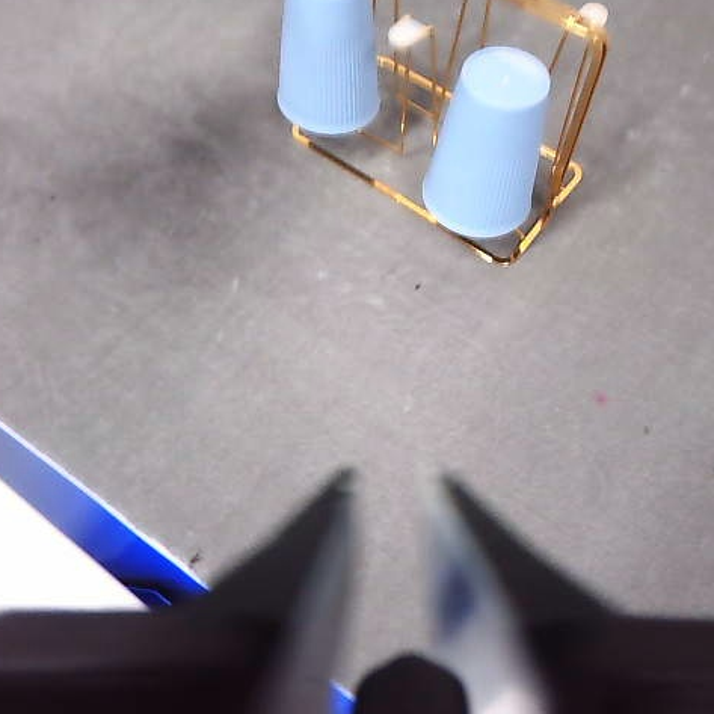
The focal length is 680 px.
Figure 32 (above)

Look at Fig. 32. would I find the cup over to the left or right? right
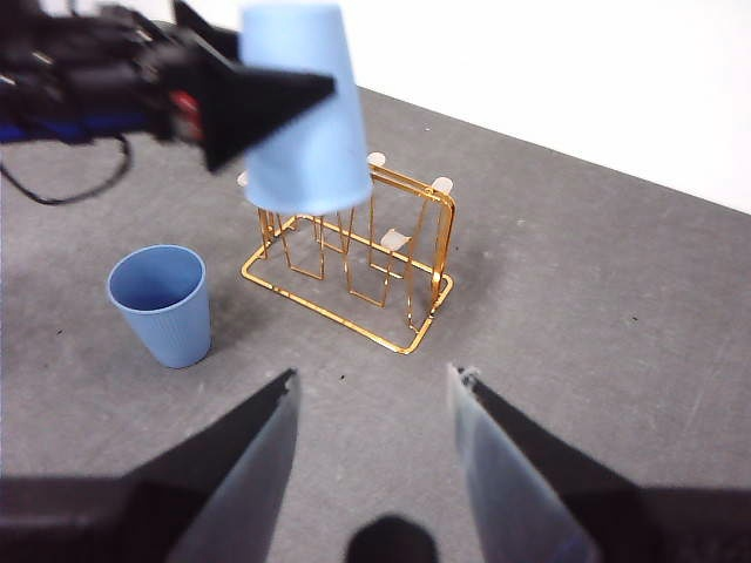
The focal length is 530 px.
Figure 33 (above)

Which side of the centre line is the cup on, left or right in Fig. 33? left
